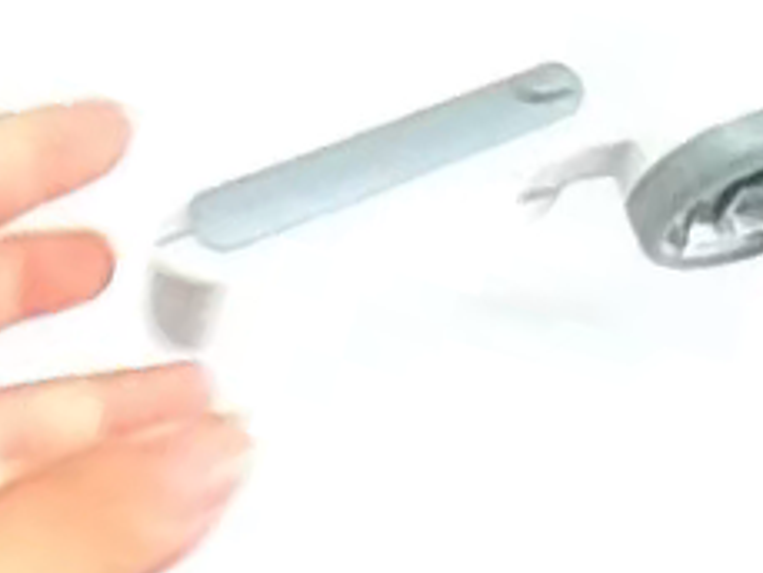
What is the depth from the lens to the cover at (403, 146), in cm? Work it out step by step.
Opposite edges: (177, 237), (583, 85)
True span across the view ~ 8.9 cm
Span in pixels = sqrt((583 - 177)**2 + (237 - 85)**2) = 434 px
Focal length ~ 1870 px
Depth = focal length * true span / span in pixels = 1870 * 8.9 / 434 = 38.3 cm
